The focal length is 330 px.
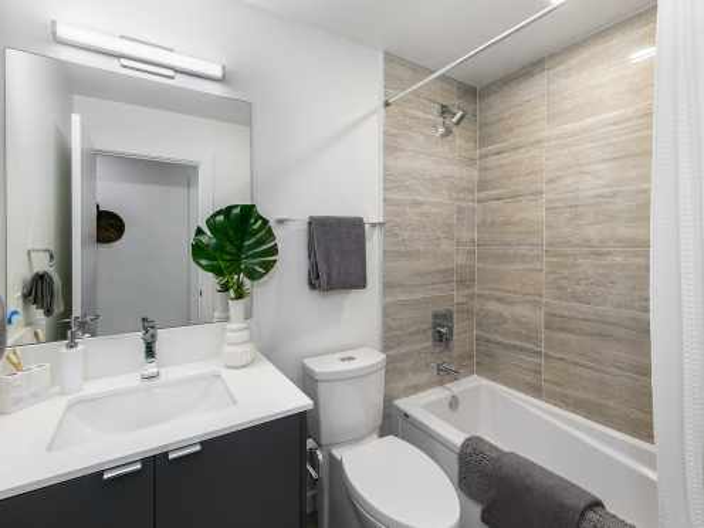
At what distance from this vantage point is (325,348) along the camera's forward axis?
171cm

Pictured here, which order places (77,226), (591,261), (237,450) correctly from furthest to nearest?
1. (591,261)
2. (77,226)
3. (237,450)

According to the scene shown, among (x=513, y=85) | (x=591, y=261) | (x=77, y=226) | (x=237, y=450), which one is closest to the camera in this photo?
(x=237, y=450)

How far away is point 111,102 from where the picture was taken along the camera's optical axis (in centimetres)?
119

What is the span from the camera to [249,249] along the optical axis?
1.36m

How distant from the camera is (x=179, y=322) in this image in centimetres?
134

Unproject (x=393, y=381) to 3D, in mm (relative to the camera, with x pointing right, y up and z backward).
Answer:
(237, -685, -1948)

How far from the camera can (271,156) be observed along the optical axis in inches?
60.2

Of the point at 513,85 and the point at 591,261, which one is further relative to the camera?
the point at 513,85

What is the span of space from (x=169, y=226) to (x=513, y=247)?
6.23 ft

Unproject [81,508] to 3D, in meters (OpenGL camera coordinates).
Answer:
(-0.64, -0.57, -0.74)

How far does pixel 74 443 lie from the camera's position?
3.19 ft

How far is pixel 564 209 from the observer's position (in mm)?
1853

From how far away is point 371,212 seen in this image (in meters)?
1.86

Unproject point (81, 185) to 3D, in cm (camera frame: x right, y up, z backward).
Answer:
(-100, 29, -116)

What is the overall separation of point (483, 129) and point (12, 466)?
2639 millimetres

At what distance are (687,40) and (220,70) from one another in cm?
152

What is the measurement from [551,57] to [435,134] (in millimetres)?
715

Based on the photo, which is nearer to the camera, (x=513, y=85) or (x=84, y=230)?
(x=84, y=230)

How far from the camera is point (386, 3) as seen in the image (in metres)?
1.51

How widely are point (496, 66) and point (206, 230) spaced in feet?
6.29

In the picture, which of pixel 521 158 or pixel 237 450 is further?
pixel 521 158

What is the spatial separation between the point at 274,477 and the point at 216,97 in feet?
4.83
